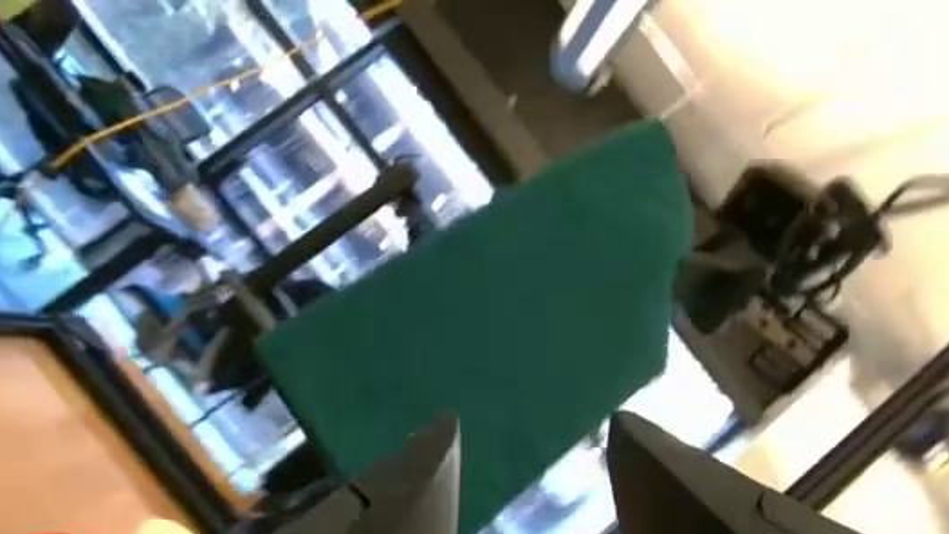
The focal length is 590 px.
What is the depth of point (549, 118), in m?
3.48
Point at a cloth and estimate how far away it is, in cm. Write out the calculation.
Pixel: (497, 352)
Endpoints: (450, 226), (582, 439)
Apparent size = √((582 - 450)² + (439 - 226)²) = 251 px
Real size ≈ 12.4 cm
Distance = focal length × real size / apparent size = 590 × 12.4 / 251 = 29.1 cm
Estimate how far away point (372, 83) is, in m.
3.42
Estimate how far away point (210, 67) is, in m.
3.19
